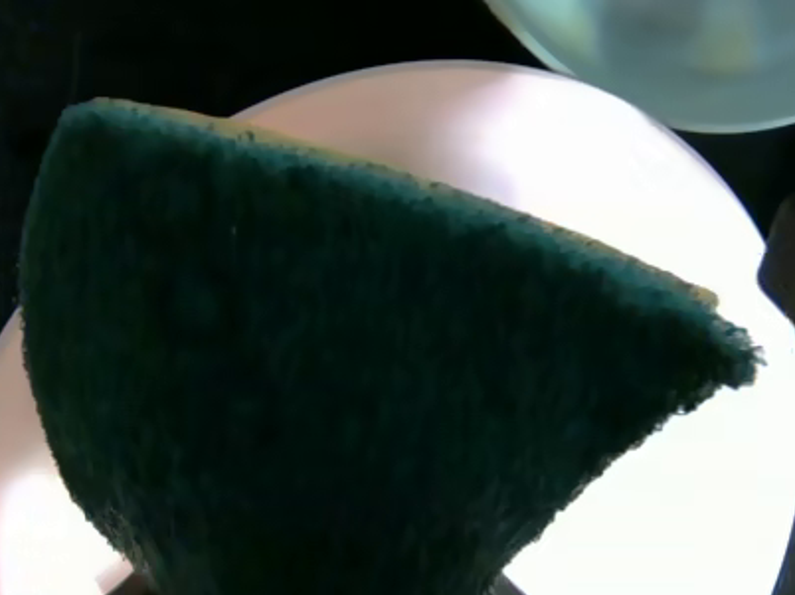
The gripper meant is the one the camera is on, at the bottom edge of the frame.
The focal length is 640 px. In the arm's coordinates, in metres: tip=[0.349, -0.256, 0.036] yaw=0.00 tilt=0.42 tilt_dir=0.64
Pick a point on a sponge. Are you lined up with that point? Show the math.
Sponge: pixel (335, 396)
Spot straight below the gripper: (250, 486)
Gap right in the image ~ -0.008 m (measured parallel to the ground, though from here the point appears right of the landing spot)
Gap up in the image ~ 0.037 m
Image right, in the arm's axes = (cos(yaw), sin(yaw)) = (cos(0.00), sin(0.00)) = (1.000, 0.000)
Image up, in the arm's axes = (-sin(yaw), cos(yaw)) = (0.000, 1.000)
Move = gap right * image right + gap up * image up = -0.008 * (1.000, 0.000) + 0.037 * (0.000, 1.000) = (-0.008, 0.037) m
Goal = tip + move = (0.349, -0.256) + (-0.008, 0.037) = (0.341, -0.219) m
Distance to move = sqrt((-0.008)**2 + 0.037**2) = 0.038 m
Lined up (within 0.02 m)? 0.038 >= 0.02, so no
